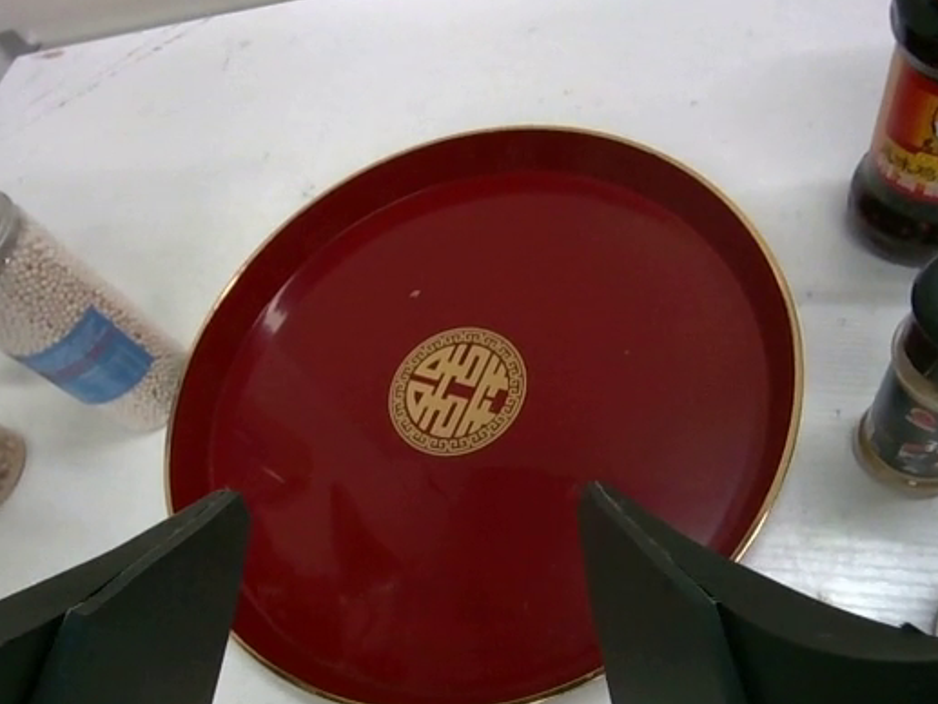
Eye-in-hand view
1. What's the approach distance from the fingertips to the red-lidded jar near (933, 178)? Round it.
6in in the pointing direction.
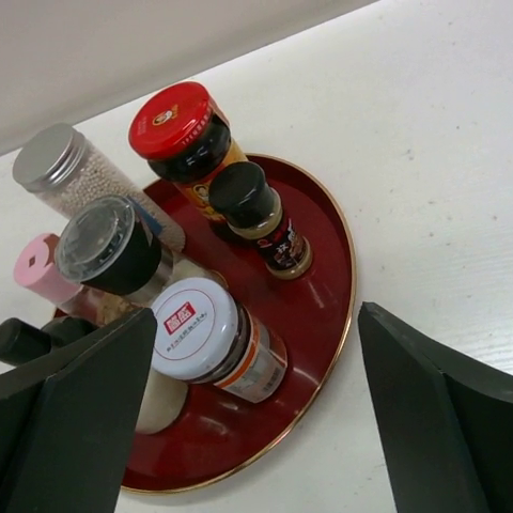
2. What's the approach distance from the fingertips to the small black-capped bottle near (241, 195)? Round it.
5in in the pointing direction.
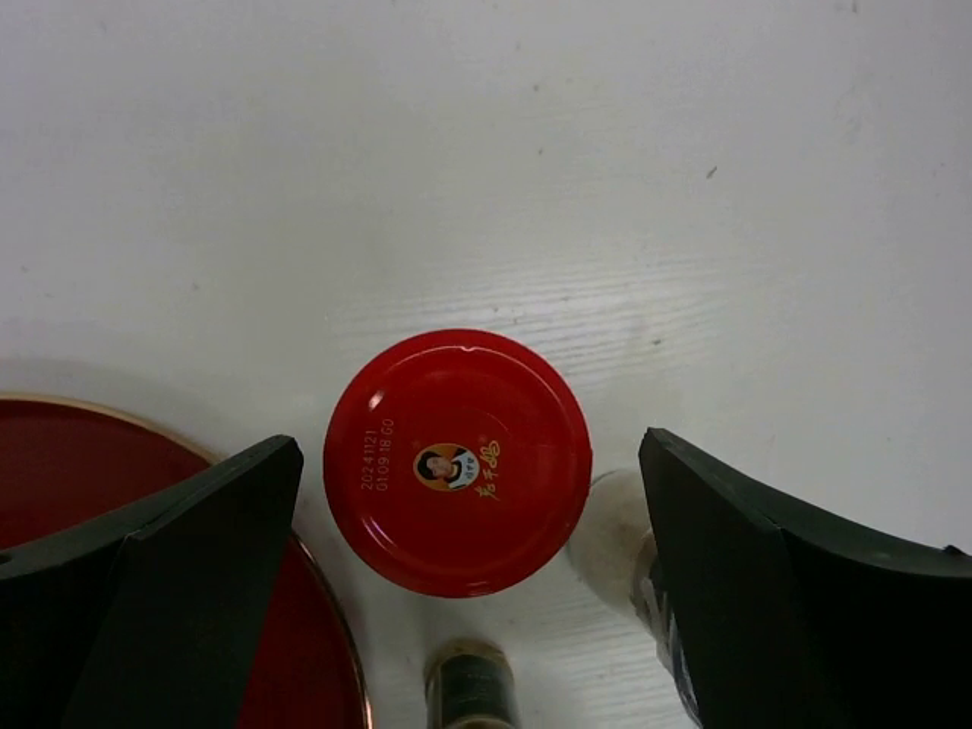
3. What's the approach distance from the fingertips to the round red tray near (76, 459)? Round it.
2in in the pointing direction.
